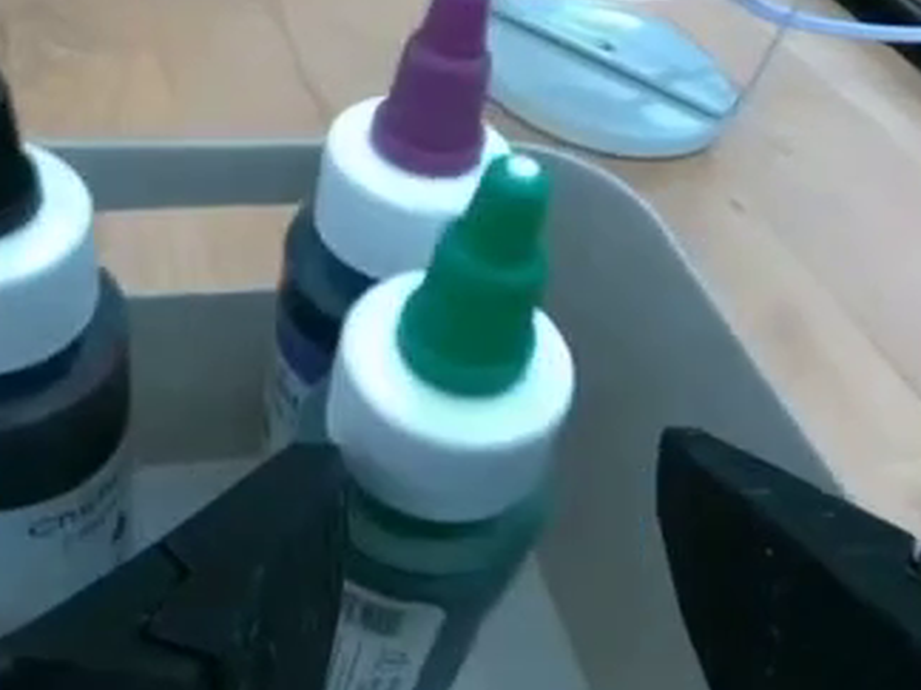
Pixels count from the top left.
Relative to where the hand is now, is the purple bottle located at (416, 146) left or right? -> Left
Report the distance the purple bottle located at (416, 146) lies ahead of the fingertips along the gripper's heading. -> Around 0.8 inches
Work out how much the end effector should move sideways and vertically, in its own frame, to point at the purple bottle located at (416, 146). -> Left: 0.4 inches and up: 1.3 inches
